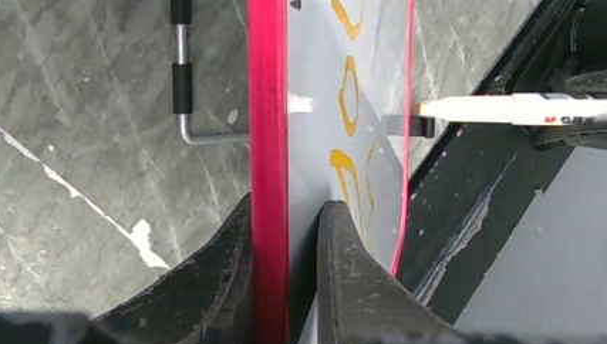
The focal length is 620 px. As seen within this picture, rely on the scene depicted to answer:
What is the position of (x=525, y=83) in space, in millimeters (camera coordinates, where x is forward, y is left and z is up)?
(477, -176, 71)

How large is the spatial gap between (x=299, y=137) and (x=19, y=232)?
0.23 metres

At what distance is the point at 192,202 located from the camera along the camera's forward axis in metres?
0.34

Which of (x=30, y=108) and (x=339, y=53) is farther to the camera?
(x=30, y=108)

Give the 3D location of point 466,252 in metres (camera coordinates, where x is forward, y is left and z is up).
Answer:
(0.479, -0.128, -0.062)

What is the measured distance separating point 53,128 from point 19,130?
0.049 feet

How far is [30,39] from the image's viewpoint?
277 millimetres

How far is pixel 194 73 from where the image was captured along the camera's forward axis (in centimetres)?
32.5

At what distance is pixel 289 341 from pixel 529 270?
0.48 m

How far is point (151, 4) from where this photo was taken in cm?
30.5

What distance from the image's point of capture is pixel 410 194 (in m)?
0.44

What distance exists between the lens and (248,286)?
0.10 m

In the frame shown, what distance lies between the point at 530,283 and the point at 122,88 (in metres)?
0.40

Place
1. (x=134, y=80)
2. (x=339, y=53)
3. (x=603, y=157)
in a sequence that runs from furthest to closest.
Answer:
(x=603, y=157)
(x=134, y=80)
(x=339, y=53)

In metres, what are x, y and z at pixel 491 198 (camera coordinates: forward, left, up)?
(0.485, -0.149, -0.020)

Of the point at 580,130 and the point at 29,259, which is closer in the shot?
the point at 580,130

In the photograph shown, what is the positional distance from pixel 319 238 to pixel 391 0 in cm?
15.1

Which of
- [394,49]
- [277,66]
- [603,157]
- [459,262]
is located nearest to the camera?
[277,66]

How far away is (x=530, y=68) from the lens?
47.6cm

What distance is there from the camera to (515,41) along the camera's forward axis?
47.4 cm

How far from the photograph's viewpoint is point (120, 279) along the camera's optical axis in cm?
32.5

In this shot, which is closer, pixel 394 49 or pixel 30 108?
pixel 394 49

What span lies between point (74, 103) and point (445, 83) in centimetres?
25.7
